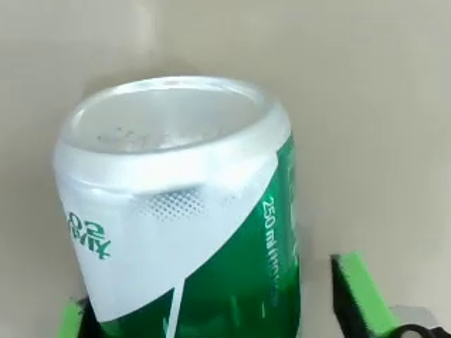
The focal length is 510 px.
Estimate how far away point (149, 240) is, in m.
0.092
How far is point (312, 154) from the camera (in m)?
0.136
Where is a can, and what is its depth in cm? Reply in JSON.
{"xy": [173, 166], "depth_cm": 8.8}
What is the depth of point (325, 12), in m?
0.122
